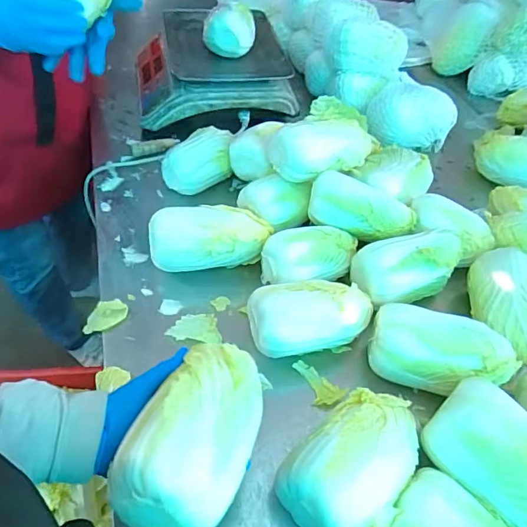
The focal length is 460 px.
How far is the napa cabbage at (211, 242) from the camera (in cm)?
69.6
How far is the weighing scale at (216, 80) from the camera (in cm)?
100.8
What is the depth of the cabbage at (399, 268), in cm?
66.8
